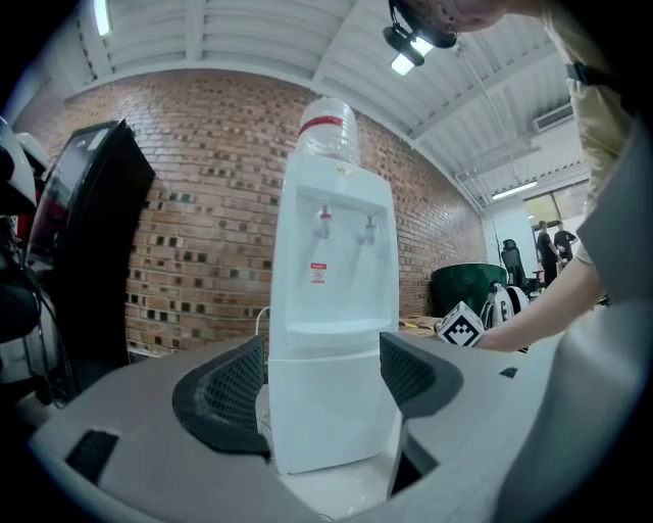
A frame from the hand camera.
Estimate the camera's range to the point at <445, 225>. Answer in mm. 1755 mm or so.
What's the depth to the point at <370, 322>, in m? I'd estimate 0.329 m.
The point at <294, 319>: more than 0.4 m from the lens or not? Nope
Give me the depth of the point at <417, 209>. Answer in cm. 144.7 cm from the camera.
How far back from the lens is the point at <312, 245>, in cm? I'd say 32.4 cm.
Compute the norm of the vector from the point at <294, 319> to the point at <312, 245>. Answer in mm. 155 mm or so.
